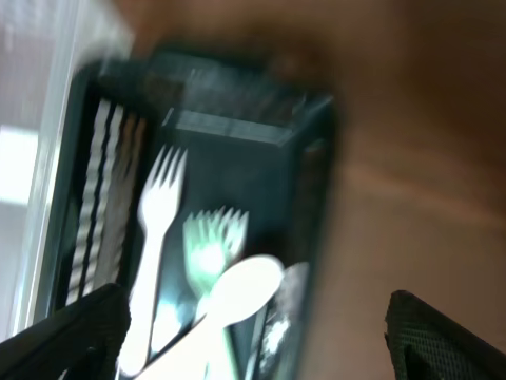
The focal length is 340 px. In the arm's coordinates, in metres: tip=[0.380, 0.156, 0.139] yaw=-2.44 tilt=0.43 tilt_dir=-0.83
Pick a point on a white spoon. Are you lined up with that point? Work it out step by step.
White spoon: pixel (248, 285)
Spot straight below the gripper: (260, 238)
Error right in the picture ≈ -0.007 m
Error up in the picture ≈ -0.027 m
Picture right, in the arm's axes = (cos(yaw), sin(yaw)) = (cos(-2.44), sin(-2.44)) = (-0.764, -0.645)
Picture up, in the arm's axes = (-sin(yaw), cos(yaw)) = (0.645, -0.764)
Move = error right × picture right + error up × picture up = -0.007 × (-0.764, -0.645) + (-0.027) × (0.645, -0.764) = (-0.012, 0.025) m
Goal = tip + move = (0.380, 0.156) + (-0.012, 0.025) = (0.368, 0.181) m
Length of the move = √((-0.012)² + 0.025²) = 0.028 m
Lined up (within 0.02 m)? 0.028 ≥ 0.02, so no
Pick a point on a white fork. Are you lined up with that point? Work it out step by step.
White fork: pixel (160, 194)
Spot straight below the gripper: (260, 238)
Error right in the picture ≈ -0.068 m
Error up in the picture ≈ 0.031 m
Picture right, in the arm's axes = (cos(yaw), sin(yaw)) = (cos(-2.44), sin(-2.44)) = (-0.764, -0.645)
Picture up, in the arm's axes = (-sin(yaw), cos(yaw)) = (0.645, -0.764)
Move = error right × picture right + error up × picture up = -0.068 × (-0.764, -0.645) + 0.031 × (0.645, -0.764) = (0.072, 0.020) m
Goal = tip + move = (0.380, 0.156) + (0.072, 0.020) = (0.452, 0.176) m
Length of the move = √(0.072² + 0.020²) = 0.075 m
Lined up (within 0.02 m)? 0.075 ≥ 0.02, so no
